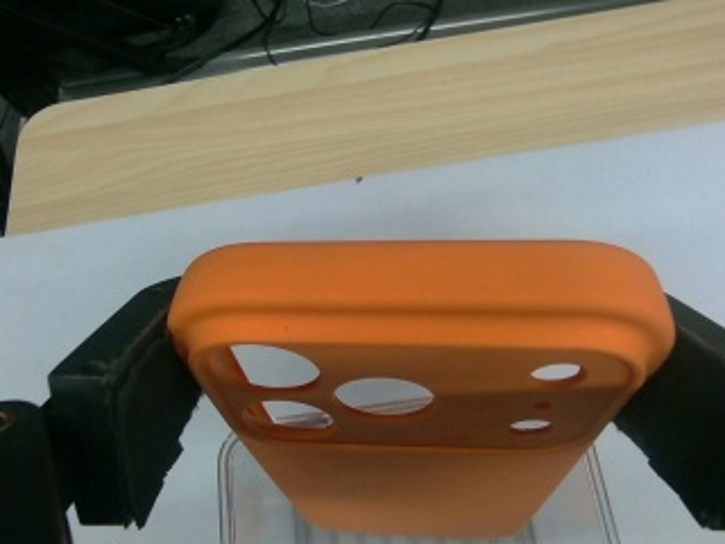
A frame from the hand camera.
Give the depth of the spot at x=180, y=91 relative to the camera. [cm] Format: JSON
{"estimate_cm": 30.1}
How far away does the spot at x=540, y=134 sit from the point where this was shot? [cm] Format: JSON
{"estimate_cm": 26.9}
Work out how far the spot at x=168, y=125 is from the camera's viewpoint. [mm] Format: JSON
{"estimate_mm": 294}
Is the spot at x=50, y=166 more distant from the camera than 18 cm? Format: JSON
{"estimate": true}
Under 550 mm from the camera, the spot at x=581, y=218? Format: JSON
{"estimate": true}
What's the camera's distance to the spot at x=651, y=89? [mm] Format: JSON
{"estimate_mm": 272}
